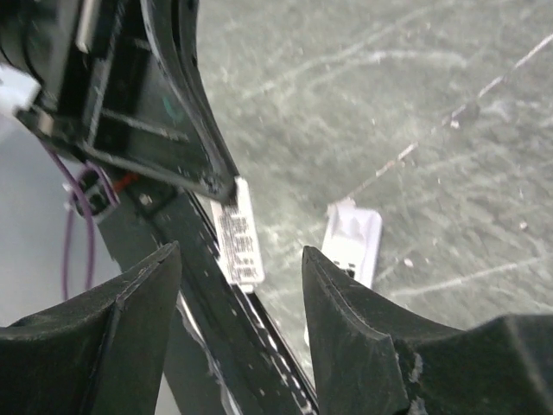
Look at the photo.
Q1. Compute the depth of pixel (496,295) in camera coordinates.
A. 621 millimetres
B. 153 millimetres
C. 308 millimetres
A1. C

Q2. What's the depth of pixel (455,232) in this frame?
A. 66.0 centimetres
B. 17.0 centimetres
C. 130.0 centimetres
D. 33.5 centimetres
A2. D

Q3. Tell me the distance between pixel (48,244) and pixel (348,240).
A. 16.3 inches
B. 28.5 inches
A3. A

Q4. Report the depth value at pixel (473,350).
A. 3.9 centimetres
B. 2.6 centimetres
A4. A

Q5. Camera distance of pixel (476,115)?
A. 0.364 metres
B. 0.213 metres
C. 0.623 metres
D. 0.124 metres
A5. A

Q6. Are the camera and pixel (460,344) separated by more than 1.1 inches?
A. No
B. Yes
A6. B

